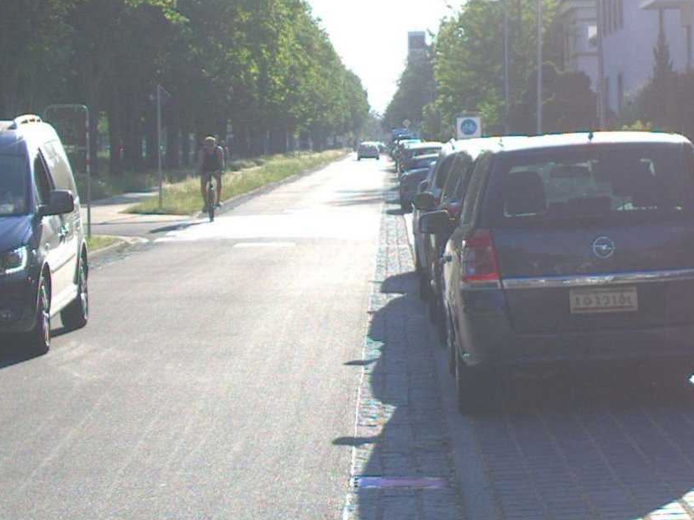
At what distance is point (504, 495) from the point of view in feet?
44.0

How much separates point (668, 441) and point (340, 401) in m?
3.53

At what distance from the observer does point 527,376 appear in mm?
17158

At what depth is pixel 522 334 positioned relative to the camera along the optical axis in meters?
16.4

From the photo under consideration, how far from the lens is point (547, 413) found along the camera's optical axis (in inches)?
670

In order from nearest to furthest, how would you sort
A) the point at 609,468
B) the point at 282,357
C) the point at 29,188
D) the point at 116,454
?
the point at 609,468
the point at 116,454
the point at 282,357
the point at 29,188

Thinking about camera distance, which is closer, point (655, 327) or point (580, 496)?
point (580, 496)

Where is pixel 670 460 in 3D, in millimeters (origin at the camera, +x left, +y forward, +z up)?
(-1616, 14415, -997)

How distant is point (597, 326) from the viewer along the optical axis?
16.4 meters

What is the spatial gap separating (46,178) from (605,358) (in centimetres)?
917

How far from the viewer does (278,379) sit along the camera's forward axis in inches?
777

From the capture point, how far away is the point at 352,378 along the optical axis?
19691mm

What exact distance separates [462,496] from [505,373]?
333cm

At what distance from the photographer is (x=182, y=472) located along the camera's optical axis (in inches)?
568

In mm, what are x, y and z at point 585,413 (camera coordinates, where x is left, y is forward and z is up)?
(-1391, 16818, -894)

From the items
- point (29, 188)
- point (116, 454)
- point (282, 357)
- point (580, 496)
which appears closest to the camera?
point (580, 496)

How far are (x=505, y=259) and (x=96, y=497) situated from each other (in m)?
3.97

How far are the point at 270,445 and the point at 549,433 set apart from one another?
1565mm

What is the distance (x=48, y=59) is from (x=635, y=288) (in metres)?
63.1

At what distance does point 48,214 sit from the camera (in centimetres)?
2255

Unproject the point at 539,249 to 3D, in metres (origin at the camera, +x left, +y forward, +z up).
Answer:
(-1.10, 16.41, 0.05)

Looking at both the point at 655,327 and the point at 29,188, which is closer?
the point at 655,327

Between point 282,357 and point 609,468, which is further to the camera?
point 282,357
